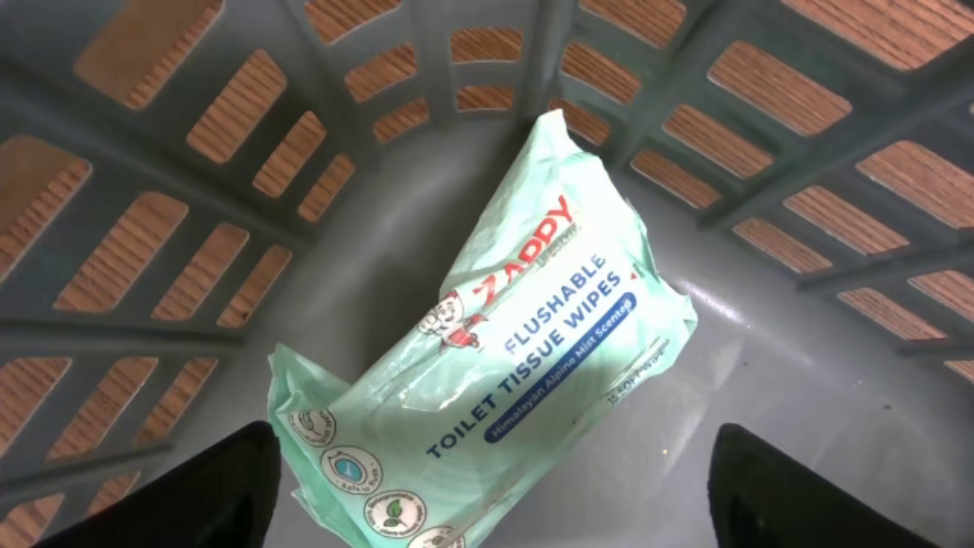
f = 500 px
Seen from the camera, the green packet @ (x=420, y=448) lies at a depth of 11cm.
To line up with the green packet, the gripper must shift left.
